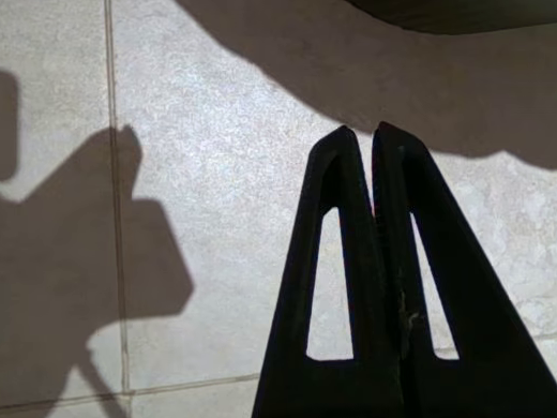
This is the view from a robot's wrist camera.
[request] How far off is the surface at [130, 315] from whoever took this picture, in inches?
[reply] 12.7
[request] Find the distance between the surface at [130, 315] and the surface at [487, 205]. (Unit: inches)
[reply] 7.4
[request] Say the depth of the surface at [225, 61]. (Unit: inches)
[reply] 12.7
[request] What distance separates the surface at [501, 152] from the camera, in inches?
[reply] 14.3
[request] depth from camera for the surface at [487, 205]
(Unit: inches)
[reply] 14.4
